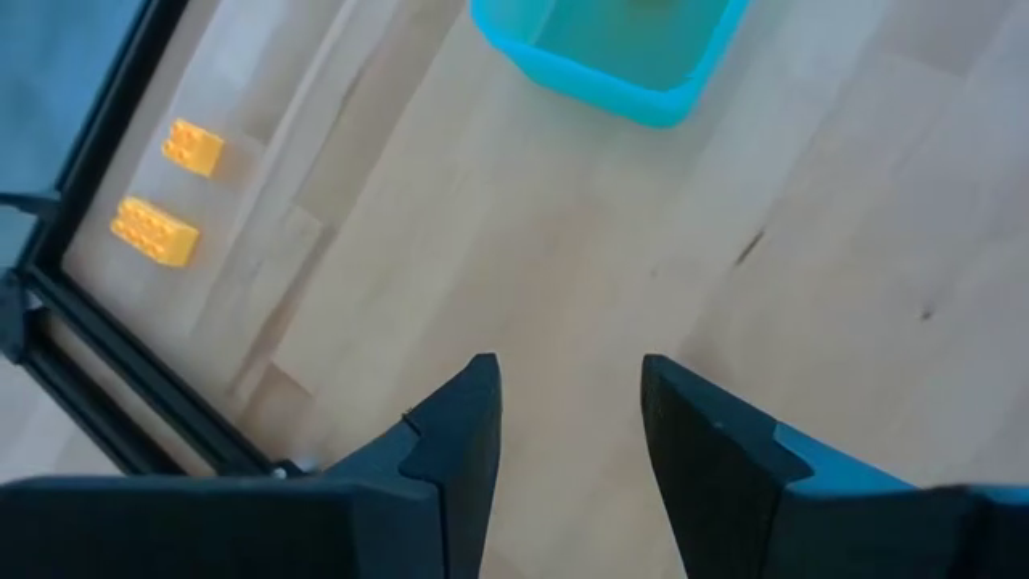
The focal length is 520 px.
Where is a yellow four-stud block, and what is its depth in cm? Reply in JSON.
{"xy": [145, 225], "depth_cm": 39.7}
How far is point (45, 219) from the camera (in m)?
0.435
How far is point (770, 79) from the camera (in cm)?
28.6
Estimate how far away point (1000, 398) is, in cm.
24.3
